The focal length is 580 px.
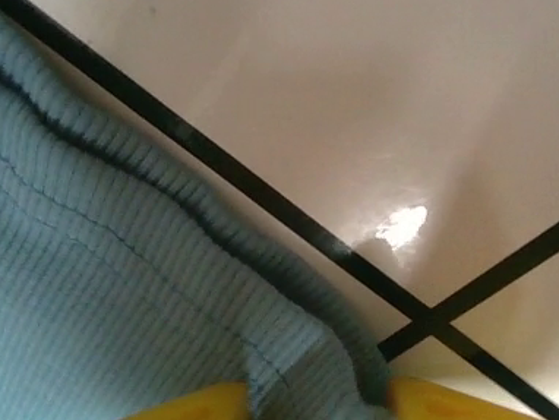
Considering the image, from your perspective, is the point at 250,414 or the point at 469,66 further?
the point at 250,414

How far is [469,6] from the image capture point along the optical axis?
0.061m

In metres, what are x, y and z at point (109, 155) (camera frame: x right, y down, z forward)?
(-0.023, -0.007, 0.080)

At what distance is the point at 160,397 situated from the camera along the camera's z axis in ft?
0.317

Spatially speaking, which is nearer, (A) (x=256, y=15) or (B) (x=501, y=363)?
(A) (x=256, y=15)

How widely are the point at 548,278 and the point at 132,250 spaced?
5.8cm

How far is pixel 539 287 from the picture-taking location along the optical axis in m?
0.079

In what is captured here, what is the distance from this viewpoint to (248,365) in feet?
0.285

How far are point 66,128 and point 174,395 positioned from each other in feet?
0.151

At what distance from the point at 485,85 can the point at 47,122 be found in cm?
5.7

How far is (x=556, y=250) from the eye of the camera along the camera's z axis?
76 millimetres

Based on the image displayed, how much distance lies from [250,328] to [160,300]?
0.046ft

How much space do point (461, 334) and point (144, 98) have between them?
58mm

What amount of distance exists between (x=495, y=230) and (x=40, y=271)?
2.62 inches

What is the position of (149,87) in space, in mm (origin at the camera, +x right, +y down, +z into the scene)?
(-17, -16, 76)

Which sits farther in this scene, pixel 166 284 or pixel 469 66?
pixel 166 284

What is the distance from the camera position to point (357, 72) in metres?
0.068

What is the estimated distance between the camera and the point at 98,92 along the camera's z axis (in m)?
0.077

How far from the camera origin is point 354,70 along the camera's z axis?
68 millimetres

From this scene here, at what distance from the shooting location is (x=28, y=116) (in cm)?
7.8

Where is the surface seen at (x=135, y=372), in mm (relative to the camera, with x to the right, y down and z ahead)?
(-23, 26, 96)
